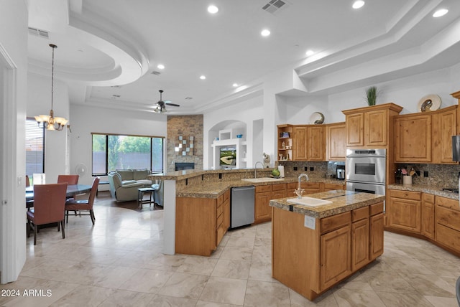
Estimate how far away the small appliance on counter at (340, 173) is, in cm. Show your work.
Edges: (340, 164), (340, 180)
Real size ≈ 37.2 cm
Size in pixels = 180 - 164 = 16 px
Focal length ≈ 230 px
Distance = focal length · real size / size in pixels = 230 · 37.2 / 16 = 534.8 cm
